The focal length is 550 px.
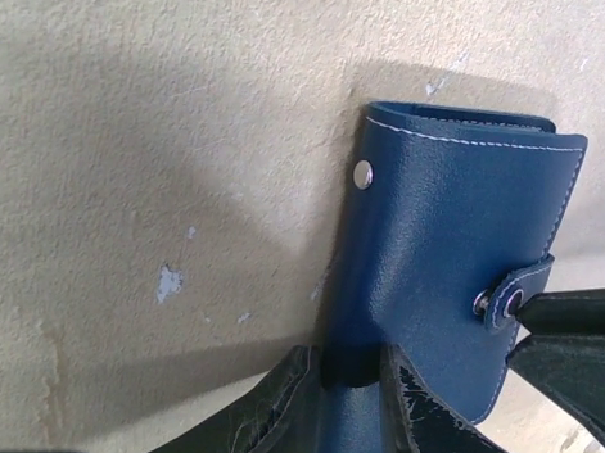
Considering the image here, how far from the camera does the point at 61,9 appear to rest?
95mm

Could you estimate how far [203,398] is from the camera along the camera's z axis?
0.143 m

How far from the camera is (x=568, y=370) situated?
0.456ft

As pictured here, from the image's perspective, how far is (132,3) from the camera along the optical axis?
0.327ft

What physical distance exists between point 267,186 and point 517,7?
0.269 ft

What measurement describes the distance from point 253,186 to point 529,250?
8.9 cm

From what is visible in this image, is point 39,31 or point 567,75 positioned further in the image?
point 567,75

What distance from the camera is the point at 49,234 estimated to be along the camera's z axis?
4.25 inches

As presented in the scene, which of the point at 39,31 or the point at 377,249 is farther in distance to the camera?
the point at 377,249

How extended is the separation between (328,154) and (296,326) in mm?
48

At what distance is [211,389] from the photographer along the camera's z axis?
5.60 inches

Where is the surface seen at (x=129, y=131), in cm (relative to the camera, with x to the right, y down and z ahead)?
(-3.1, -1.7, 10.8)

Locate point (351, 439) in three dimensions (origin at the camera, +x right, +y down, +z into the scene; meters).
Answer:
(0.014, 0.061, 0.154)

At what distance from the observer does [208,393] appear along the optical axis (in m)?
0.142

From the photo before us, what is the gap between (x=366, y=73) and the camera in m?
0.128

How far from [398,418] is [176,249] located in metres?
0.060

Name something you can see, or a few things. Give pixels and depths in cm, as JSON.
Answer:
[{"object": "navy card holder", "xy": [443, 221], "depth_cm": 13.7}]
